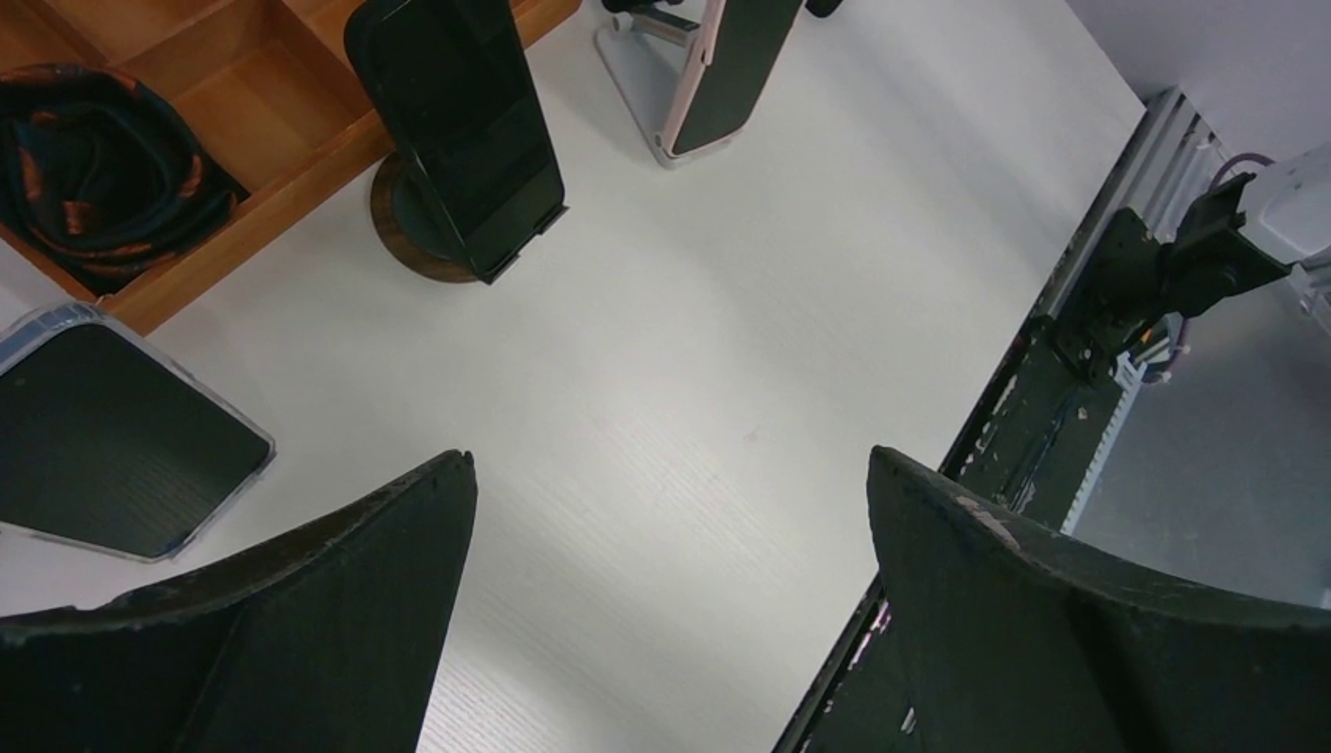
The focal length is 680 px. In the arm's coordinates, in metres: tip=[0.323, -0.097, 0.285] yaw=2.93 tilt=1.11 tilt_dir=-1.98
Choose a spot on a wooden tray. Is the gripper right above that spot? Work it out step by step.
Wooden tray: pixel (242, 58)
Where the gripper would land: (507, 493)
Offset right in the image ~ -0.157 m
Offset up in the image ~ 0.241 m
Image right, in the arm's axes = (cos(yaw), sin(yaw)) = (cos(2.93), sin(2.93)) = (-0.978, 0.210)
Image up, in the arm's axes = (-sin(yaw), cos(yaw)) = (-0.210, -0.978)
Move = offset right * image right + offset up * image up = -0.157 * (-0.978, 0.210) + 0.241 * (-0.210, -0.978) = (0.103, -0.269) m
New position = tip + move = (0.323, -0.097) + (0.103, -0.269) = (0.426, -0.366) m
Length of the move = sqrt(0.103**2 + (-0.269)**2) = 0.288 m
Lined up (within 0.02 m)? 0.288 >= 0.02, so no
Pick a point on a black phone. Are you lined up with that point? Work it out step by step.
Black phone: pixel (437, 55)
Where the gripper would land: (507, 493)
Offset right in the image ~ -0.054 m
Offset up in the image ~ 0.175 m
Image right, in the arm's axes = (cos(yaw), sin(yaw)) = (cos(2.93), sin(2.93)) = (-0.978, 0.210)
Image up, in the arm's axes = (-sin(yaw), cos(yaw)) = (-0.210, -0.978)
Move = offset right * image right + offset up * image up = -0.054 * (-0.978, 0.210) + 0.175 * (-0.210, -0.978) = (0.016, -0.182) m
New position = tip + move = (0.323, -0.097) + (0.016, -0.182) = (0.339, -0.279) m
Length of the move = sqrt(0.016**2 + (-0.182)**2) = 0.183 m
Lined up (within 0.02 m)? 0.183 >= 0.02, so no
